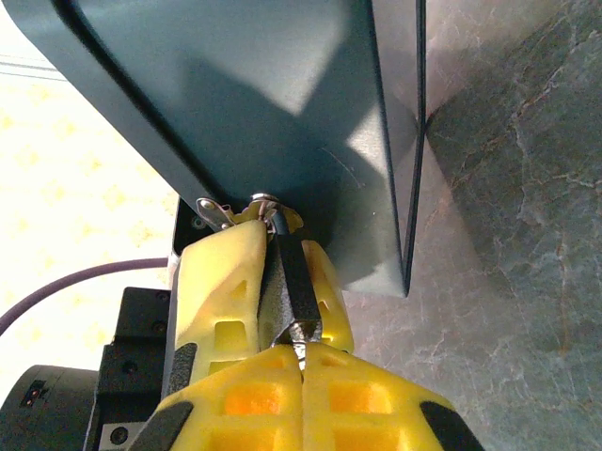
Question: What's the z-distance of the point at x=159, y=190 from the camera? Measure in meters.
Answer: Depth: 0.792 m.

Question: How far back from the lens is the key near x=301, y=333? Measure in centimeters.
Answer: It's about 8.9 cm away.

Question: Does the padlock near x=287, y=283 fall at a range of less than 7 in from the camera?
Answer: Yes.

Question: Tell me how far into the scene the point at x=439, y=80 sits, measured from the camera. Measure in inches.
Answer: Roughly 8.7 in from the viewpoint.

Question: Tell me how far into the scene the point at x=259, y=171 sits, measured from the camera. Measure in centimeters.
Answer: Its depth is about 11.2 cm.

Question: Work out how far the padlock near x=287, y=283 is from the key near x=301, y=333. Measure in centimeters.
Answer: approx 1.3 cm

